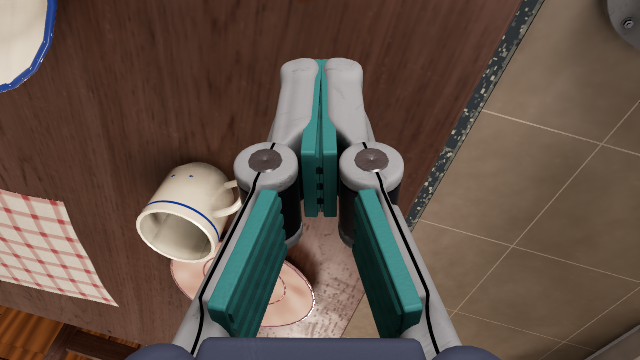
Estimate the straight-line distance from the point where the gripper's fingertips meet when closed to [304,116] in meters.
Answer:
0.022

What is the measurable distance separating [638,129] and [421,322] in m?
1.375

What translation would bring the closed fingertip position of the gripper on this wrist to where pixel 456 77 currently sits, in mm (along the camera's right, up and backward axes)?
(107, 61, -214)

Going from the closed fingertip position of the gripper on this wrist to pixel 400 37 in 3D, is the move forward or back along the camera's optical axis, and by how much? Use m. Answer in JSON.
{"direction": "forward", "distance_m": 0.201}

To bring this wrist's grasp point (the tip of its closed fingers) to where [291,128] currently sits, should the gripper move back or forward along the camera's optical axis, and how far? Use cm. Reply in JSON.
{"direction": "back", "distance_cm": 2.4}

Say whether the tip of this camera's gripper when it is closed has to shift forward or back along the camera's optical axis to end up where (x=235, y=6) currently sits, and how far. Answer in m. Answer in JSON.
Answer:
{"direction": "forward", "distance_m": 0.209}

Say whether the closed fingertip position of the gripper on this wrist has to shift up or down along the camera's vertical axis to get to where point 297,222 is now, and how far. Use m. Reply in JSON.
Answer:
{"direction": "down", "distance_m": 0.030}

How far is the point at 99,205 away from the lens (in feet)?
1.838

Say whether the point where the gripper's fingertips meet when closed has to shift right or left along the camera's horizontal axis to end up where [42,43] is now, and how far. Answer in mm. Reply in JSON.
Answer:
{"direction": "left", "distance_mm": 200}

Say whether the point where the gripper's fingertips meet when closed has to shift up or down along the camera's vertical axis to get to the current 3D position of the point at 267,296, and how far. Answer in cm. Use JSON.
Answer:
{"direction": "down", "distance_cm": 4.5}

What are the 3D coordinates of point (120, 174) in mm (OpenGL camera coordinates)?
(-229, 6, -510)

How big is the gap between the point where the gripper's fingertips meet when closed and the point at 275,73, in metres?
0.256

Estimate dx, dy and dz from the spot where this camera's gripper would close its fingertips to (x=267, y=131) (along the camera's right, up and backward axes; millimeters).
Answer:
(-51, 27, -289)

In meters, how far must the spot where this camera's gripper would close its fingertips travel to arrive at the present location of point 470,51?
0.240

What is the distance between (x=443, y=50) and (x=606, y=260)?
1534mm

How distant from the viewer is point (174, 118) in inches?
17.14

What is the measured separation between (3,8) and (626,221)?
161.8 cm

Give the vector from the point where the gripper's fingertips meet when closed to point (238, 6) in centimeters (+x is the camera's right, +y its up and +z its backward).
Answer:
(-6.3, 11.5, -20.8)

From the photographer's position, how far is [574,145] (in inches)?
48.85

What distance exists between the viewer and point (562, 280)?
164.2cm
